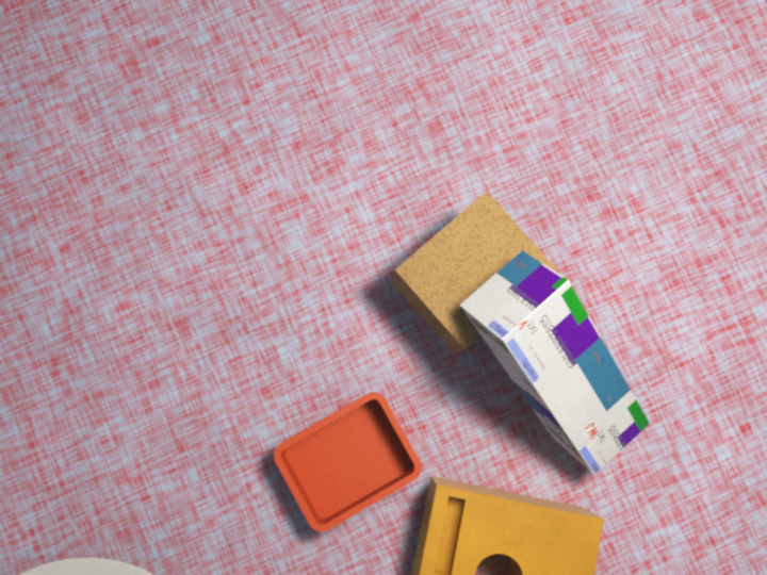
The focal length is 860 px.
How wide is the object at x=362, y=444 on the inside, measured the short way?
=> 5.5 centimetres
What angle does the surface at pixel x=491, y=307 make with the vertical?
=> 40°
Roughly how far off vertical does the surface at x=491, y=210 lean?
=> 90°
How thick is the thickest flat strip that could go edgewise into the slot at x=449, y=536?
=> 1.1 centimetres
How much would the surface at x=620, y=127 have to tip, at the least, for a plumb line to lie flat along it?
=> 90°
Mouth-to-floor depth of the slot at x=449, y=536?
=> 1.3 centimetres
